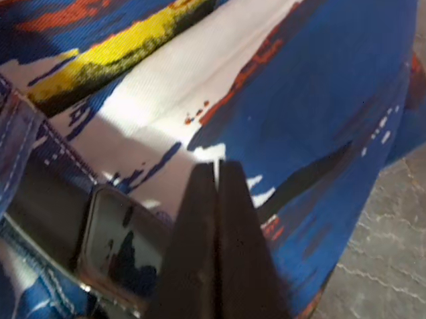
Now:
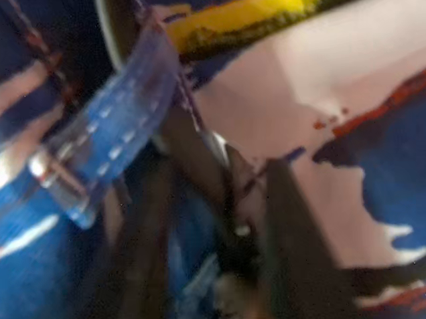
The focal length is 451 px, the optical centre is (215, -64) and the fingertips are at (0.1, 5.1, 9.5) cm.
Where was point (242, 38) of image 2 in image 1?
[122, 66]
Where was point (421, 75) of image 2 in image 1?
[251, 62]
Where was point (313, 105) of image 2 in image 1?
[182, 106]
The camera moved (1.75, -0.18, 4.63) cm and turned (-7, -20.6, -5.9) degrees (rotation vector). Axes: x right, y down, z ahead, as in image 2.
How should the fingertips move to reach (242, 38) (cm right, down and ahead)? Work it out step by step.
In image 1: (122, 66)
Lens distortion: small
Without the rotation = (122, 66) rotated by (7, 20.6, 5.9) degrees = (277, 5)
Disparity in x = 277 - 242 = 35 px
Pixels from centre = 277 - 215 = 62 px
Depth = (focal length · move right - pixels from centre · move ahead) / disparity = (451 · 1.75 - 62 · 4.63) / 35 = (789.25 - 287.06) / 35 = 502.19 / 35 = 14.3 cm
Right of the camera ≈ 0.9 cm
Down from the camera ≈ 3.0 cm
From the fingertips = (right, down, depth) - fingertips = (0.9, 3.0, 14.3) - (0.1, 5.1, 9.5) = (0.8, -2.1, 4.8) cm
Between the fingers? no
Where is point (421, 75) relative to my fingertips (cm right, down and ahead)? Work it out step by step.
In image 1: (251, 62)
Lens distortion: small, but non-square pixels can throw off triangulation
Estimated depth ≈ 12.4 cm
Right of the camera ≈ 5.7 cm
Down from the camera ≈ 3.6 cm
From the fingertips = (right, down, depth) - fingertips = (5.7, 3.6, 12.4) - (0.1, 5.1, 9.5) = (5.6, -1.5, 2.9) cm
Between the fingers? no
